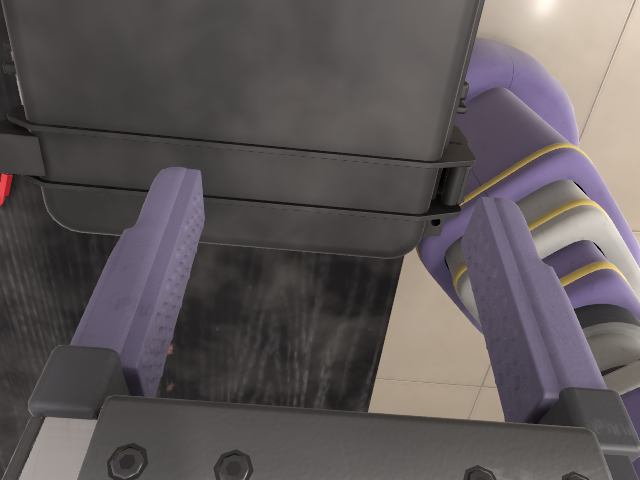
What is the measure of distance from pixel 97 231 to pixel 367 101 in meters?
0.16

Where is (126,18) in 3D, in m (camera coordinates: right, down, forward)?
(-0.085, -0.097, 0.220)

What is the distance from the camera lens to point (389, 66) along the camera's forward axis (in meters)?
0.23

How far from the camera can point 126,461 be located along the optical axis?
62 millimetres

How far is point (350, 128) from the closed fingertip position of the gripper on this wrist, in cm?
12.6

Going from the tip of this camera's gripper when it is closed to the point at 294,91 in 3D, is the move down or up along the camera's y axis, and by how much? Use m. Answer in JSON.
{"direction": "up", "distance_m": 0.062}

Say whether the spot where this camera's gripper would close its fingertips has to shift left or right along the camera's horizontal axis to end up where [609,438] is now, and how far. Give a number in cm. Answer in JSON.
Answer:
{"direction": "right", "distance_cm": 4.1}

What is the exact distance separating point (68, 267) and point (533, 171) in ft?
1.80

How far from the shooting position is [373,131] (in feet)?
0.81

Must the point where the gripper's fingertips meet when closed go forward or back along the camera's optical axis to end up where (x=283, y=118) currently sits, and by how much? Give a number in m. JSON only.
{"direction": "forward", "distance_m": 0.114}

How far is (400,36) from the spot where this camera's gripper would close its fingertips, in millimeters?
129

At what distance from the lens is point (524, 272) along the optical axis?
0.11 m

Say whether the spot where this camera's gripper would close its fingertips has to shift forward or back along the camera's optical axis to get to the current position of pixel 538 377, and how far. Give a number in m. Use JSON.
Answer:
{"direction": "back", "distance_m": 0.041}

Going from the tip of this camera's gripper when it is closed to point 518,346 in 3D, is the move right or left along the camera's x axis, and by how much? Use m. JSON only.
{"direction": "right", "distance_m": 0.034}

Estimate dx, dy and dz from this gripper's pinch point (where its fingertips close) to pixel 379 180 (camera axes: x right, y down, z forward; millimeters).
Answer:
(26, -22, 131)

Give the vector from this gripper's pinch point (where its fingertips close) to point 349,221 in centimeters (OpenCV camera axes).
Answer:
(1.1, -0.2, 14.4)

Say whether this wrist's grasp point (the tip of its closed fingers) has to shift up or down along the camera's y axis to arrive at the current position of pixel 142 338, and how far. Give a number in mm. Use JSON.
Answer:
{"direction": "down", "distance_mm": 25}

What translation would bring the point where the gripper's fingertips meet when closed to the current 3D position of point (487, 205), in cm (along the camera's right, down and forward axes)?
(3.6, 0.0, -0.7)

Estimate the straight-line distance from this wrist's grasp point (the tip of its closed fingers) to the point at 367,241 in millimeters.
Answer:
153

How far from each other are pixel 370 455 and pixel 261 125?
0.663ft
